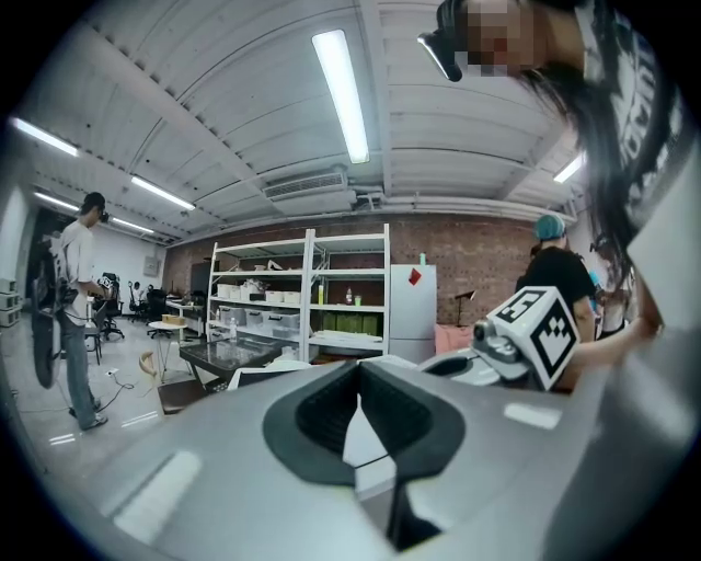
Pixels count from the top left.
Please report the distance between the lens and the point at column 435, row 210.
2.32 m
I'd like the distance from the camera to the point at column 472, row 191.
2.29 m
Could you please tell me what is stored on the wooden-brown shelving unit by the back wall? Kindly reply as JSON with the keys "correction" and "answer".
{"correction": "The shelving unit is white, not brown.", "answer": "It holds plastic bins, bottles and other small items."}
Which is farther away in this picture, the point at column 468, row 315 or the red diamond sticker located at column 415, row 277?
the point at column 468, row 315
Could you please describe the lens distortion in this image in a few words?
Strong fisheye distortion, dark corners
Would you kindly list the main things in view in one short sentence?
In view are gripper jaws, a cube with black-and-white markers, shelves with bins, a dark table, chairs, ceiling lights and several people.
